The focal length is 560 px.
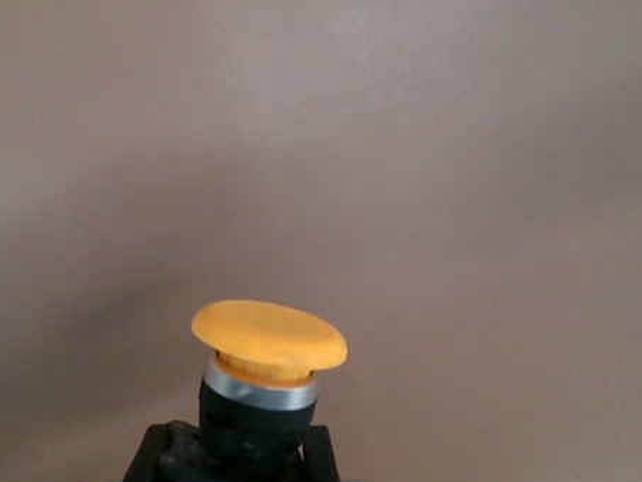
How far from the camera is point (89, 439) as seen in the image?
1.237 feet

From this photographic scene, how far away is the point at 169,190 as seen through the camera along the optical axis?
34.8 cm

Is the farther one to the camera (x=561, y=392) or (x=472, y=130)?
(x=561, y=392)

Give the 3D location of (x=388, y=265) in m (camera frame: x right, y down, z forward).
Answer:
(0.045, 0.017, 0.378)

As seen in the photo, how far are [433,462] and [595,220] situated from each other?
0.21m

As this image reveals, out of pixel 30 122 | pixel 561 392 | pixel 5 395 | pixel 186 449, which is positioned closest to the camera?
pixel 186 449

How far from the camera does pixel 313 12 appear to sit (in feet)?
1.11

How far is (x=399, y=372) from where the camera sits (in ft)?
1.30

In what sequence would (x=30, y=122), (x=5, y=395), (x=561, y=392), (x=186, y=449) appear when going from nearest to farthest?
(x=186, y=449) → (x=30, y=122) → (x=5, y=395) → (x=561, y=392)

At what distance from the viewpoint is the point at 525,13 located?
0.35 metres

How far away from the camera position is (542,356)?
40.8 centimetres

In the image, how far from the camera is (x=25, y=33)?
0.32 m

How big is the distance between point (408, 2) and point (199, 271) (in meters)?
0.21

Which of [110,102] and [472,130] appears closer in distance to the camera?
[110,102]

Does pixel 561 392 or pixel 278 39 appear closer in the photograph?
pixel 278 39

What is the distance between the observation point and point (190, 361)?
37.4cm

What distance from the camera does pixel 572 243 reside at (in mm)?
392

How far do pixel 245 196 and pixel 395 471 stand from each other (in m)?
0.23

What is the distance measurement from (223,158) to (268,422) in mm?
244

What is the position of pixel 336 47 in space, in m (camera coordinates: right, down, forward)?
(0.009, -0.119, 0.344)

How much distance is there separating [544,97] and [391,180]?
4.35 inches

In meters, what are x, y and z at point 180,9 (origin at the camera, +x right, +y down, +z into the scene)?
(-0.084, -0.139, 0.326)

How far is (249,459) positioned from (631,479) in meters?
0.42
